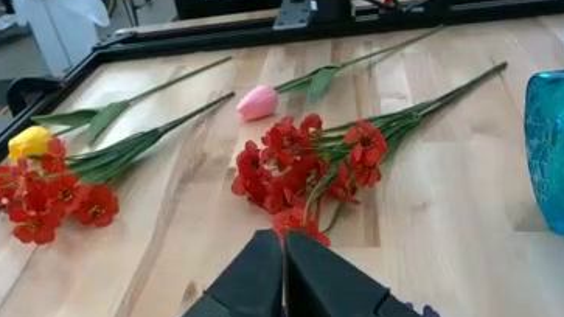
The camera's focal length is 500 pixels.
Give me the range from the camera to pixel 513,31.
about 65.1cm
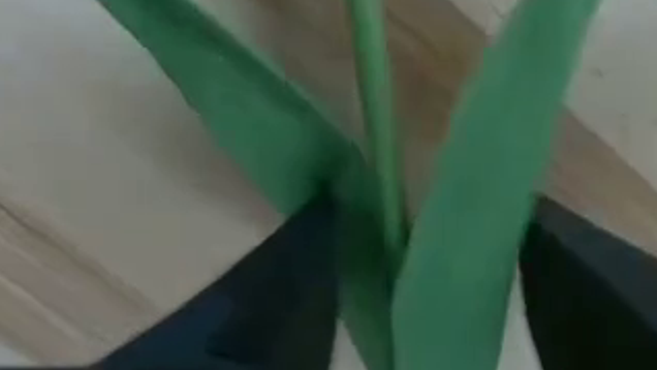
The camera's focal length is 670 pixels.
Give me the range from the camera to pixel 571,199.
about 10.9cm
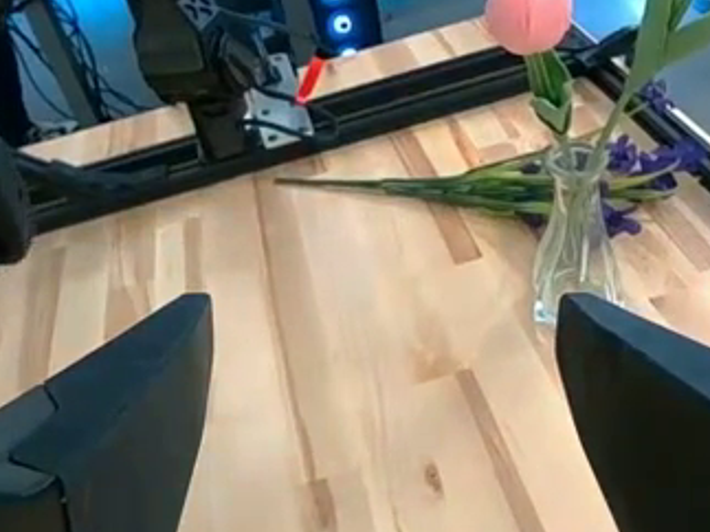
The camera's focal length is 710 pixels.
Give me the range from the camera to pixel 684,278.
about 50.5cm
